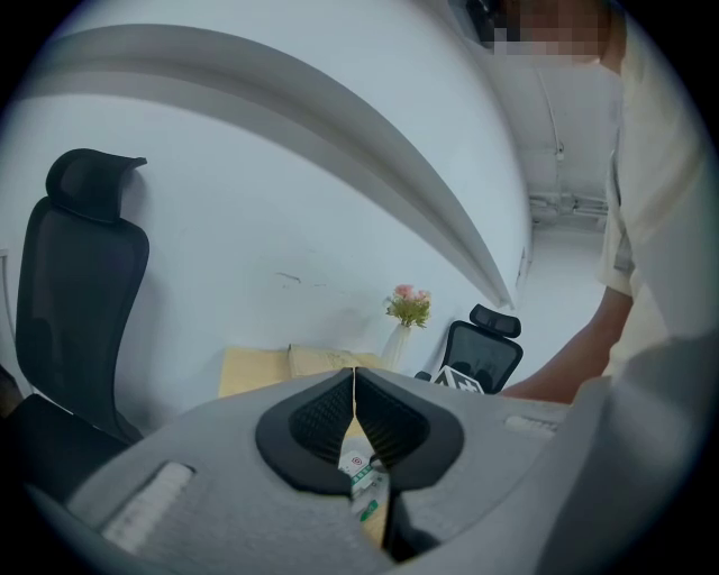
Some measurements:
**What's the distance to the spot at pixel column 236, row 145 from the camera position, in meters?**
about 0.320 meters

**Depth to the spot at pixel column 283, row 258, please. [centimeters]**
about 47.4 centimeters

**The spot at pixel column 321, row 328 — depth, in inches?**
about 23.3 inches

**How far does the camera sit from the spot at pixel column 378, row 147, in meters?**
about 0.490 meters

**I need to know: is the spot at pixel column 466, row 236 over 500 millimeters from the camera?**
yep

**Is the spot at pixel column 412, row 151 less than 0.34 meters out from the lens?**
nope

